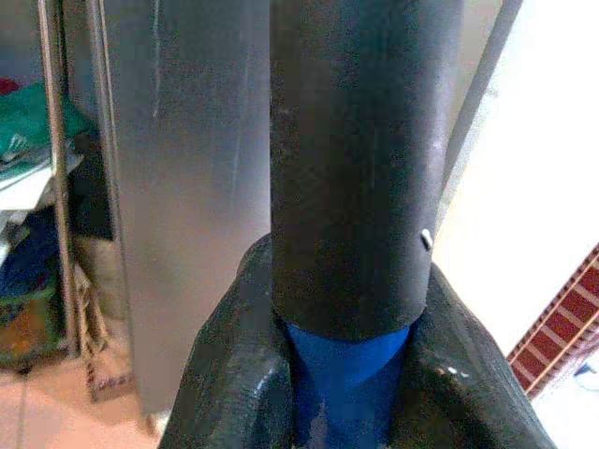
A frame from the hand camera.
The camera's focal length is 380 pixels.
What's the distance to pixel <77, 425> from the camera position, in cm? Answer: 79.9 centimetres
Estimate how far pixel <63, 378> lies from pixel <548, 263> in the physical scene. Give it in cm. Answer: 103.2 centimetres
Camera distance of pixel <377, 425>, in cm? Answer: 6.7 centimetres
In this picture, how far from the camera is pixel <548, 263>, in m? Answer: 0.659 metres
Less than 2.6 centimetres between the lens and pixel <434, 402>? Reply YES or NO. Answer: NO
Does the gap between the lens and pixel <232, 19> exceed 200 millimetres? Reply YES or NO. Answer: YES
